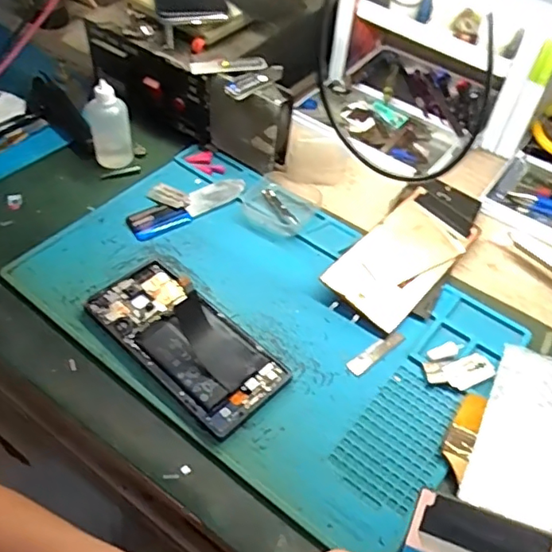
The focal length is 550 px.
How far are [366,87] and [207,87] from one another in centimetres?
22.8

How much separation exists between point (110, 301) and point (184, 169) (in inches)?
6.65

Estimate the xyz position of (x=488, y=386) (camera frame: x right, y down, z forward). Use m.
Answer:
(0.160, 0.083, 0.410)

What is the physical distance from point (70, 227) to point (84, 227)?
12mm

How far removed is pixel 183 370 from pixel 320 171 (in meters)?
0.266

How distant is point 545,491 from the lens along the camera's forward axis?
33.9 cm

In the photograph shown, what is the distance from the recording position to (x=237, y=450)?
0.371 meters

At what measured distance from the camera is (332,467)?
37.1 cm

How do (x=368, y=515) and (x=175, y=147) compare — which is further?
(x=175, y=147)

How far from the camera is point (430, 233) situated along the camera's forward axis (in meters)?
0.510

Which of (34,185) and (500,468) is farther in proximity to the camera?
(34,185)

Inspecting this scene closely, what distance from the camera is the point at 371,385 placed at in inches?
16.40

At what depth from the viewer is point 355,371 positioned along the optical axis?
42.4cm

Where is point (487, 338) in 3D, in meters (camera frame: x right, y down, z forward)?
(0.173, 0.052, 0.449)

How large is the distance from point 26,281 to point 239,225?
189mm

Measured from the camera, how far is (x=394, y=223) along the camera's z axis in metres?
0.508

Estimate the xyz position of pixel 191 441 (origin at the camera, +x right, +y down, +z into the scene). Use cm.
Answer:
(-5.9, 11.4, 37.2)

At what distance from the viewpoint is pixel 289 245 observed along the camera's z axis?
0.492 meters

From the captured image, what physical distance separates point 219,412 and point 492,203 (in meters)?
0.355

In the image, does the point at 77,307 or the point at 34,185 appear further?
the point at 34,185

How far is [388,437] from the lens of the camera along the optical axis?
38.9cm

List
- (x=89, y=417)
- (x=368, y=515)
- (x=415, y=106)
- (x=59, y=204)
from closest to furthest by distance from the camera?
1. (x=368, y=515)
2. (x=89, y=417)
3. (x=59, y=204)
4. (x=415, y=106)

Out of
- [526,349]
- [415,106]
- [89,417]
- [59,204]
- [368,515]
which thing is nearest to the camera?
[368,515]
